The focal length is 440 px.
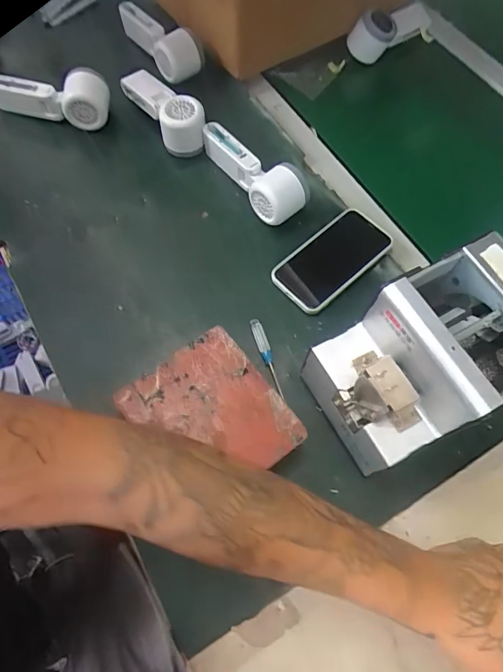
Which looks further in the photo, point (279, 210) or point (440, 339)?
point (279, 210)

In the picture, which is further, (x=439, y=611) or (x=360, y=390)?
(x=360, y=390)

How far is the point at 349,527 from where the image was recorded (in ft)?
1.02

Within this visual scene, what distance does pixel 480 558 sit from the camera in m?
0.34

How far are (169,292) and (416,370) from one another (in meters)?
0.29

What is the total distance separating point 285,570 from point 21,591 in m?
0.33

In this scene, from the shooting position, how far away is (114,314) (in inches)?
19.77

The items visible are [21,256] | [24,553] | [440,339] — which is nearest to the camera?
[440,339]

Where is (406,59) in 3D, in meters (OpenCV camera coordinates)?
(0.253, -0.453, 0.740)

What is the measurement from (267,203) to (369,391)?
0.851 ft

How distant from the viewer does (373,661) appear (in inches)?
14.84

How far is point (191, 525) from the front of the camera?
10.97 inches

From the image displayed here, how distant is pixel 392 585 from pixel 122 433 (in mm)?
207

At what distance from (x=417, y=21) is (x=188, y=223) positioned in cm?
49.9

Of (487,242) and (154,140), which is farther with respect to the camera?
(154,140)

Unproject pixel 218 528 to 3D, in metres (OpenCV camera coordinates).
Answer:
(-0.021, 0.123, 0.281)

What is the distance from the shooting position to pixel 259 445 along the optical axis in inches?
16.13

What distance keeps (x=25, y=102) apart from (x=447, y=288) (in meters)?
0.61

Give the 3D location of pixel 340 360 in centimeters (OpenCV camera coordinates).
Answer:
(8.1, 2.2, 40.6)

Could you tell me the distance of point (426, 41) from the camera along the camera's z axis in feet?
2.39

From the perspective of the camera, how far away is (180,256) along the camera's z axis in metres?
0.54

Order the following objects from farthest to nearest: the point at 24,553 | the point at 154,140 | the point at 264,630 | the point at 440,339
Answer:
the point at 154,140, the point at 24,553, the point at 264,630, the point at 440,339

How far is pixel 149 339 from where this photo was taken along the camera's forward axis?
1.644 feet
